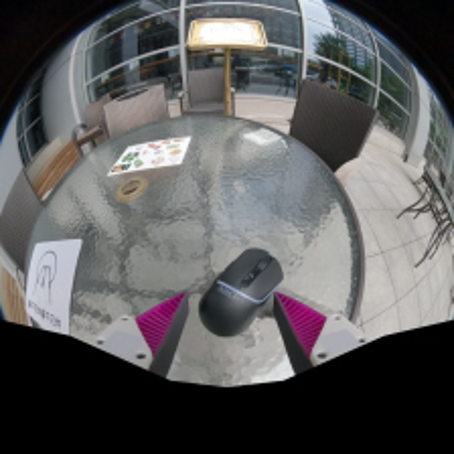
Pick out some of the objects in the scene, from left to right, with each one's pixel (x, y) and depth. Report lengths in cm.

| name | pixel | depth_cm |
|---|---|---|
| brown wicker chair | [136, 108] | 94.7 |
| paper with colorful pictures | [165, 153] | 41.2 |
| black metal chair | [205, 90] | 178.4 |
| black metal chair | [333, 124] | 73.8 |

